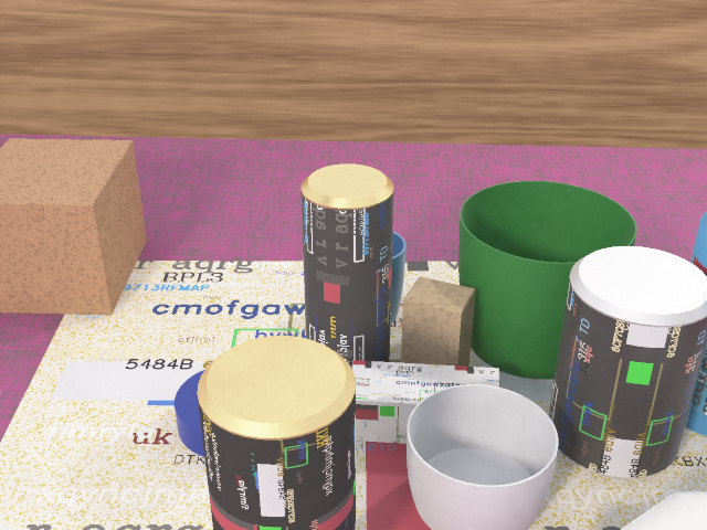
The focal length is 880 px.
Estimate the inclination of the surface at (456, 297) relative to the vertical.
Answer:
90°.
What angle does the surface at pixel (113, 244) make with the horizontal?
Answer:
90°.
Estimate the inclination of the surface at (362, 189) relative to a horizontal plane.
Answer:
0°.
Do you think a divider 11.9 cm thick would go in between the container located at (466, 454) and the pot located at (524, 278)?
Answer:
No.
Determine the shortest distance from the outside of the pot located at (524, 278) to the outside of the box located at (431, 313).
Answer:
0.6 cm.
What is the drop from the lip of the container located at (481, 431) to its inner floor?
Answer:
4.1 cm.
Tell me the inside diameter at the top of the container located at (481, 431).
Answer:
7.4 cm.
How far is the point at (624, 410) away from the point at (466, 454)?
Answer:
9.1 cm.
